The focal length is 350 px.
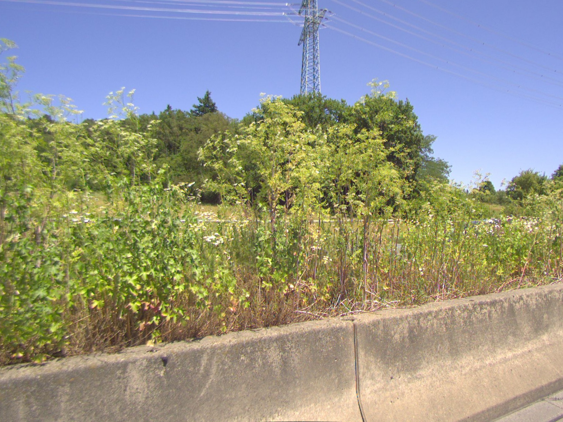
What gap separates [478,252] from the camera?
3690mm

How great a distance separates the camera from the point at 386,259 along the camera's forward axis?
12.3 feet

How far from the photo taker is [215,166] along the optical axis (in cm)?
344

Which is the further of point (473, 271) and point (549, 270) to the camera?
point (549, 270)

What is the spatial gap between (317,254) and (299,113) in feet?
4.35

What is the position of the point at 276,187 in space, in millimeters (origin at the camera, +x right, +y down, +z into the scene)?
(-35, -151, 2365)

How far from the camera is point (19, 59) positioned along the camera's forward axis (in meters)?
1.97

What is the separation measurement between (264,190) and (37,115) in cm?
144

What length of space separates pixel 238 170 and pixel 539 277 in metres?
3.63

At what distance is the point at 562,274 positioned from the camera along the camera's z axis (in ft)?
13.3

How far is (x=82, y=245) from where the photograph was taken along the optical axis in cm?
199

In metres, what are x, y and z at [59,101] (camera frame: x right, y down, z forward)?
(-1.36, -0.65, 2.22)

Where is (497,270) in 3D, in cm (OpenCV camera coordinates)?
(239, 64, 369)

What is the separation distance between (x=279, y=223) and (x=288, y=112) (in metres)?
0.79

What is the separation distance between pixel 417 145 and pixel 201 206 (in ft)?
208

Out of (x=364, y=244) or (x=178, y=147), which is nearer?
(x=364, y=244)

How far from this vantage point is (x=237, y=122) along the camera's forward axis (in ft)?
8.54

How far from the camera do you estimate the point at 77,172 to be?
2602 millimetres

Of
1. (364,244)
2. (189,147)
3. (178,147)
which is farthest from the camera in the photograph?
(178,147)

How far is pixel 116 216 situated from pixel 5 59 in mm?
999

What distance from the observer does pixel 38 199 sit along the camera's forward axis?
2169 mm

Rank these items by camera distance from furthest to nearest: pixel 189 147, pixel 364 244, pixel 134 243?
pixel 189 147 > pixel 364 244 > pixel 134 243

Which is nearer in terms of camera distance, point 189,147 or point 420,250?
point 420,250
